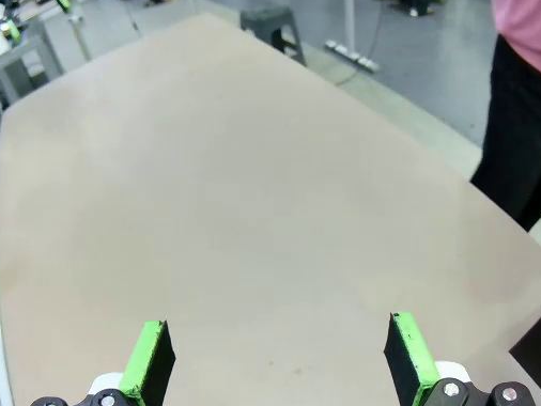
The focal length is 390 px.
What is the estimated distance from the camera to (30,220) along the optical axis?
52.1 centimetres

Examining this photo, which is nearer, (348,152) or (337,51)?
(348,152)

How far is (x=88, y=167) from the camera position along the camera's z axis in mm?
580

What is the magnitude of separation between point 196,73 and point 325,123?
12.32 inches

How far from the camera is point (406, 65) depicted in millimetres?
2336

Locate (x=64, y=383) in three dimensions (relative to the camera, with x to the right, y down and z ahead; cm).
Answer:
(-22.0, 19.0, 34.3)

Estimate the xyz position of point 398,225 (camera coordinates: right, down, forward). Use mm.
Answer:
(145, 25, 424)

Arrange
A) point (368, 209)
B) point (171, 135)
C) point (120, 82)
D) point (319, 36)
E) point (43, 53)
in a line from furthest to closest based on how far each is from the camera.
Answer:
1. point (319, 36)
2. point (43, 53)
3. point (120, 82)
4. point (171, 135)
5. point (368, 209)

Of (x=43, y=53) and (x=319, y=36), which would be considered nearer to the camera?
(x=43, y=53)

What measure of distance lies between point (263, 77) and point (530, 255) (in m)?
0.521

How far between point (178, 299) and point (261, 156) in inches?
9.14

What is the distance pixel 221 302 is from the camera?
390mm

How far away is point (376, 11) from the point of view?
302.5 cm

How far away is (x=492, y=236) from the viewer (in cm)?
39.5

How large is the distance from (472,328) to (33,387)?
0.469 metres

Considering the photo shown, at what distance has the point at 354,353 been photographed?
0.335 m

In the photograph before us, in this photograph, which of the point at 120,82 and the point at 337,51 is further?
the point at 337,51

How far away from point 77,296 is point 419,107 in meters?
2.018

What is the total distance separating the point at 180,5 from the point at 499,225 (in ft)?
12.969

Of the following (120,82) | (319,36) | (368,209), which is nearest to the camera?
(368,209)

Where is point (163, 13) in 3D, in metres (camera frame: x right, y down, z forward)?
(-1.058, -1.924, 3.497)

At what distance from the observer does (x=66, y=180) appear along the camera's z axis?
0.570 meters

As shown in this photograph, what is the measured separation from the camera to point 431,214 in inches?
16.89
